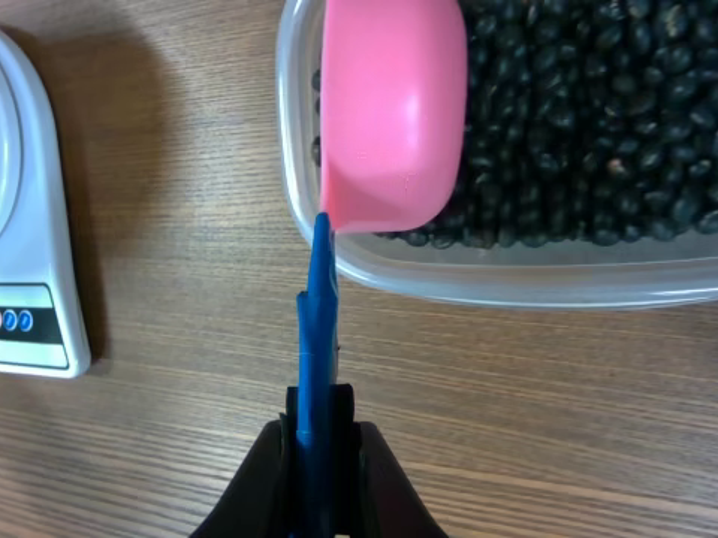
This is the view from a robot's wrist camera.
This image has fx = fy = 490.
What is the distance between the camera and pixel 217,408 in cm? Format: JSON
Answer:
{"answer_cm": 27.3}
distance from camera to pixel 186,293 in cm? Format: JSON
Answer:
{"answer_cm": 26.7}
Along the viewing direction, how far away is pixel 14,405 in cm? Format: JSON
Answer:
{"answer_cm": 32.5}
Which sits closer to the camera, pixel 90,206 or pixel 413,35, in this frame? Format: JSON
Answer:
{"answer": "pixel 413,35"}
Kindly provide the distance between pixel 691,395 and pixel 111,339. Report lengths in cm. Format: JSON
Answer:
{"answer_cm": 29.9}
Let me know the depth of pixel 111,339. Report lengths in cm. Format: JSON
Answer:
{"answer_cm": 28.8}
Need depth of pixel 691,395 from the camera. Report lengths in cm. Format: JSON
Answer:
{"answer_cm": 20.4}
